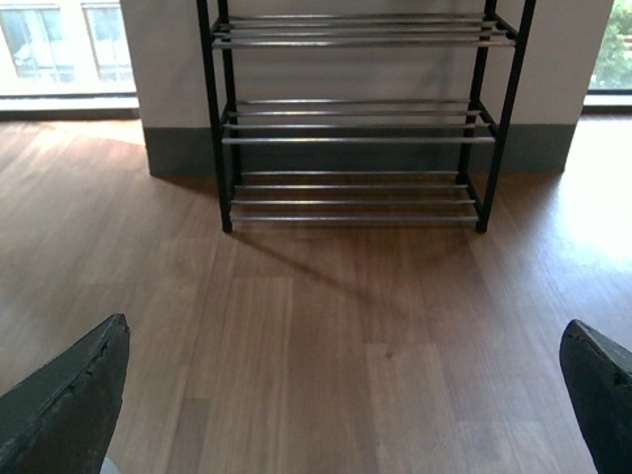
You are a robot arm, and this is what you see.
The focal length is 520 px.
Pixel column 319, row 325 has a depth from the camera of 79 cm.
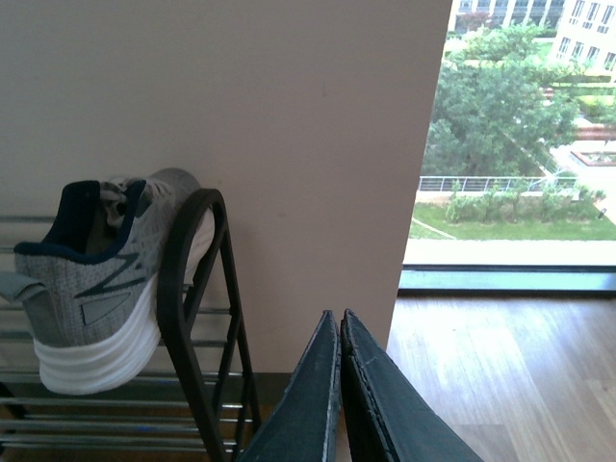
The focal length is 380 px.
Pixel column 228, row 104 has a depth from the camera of 42 cm.
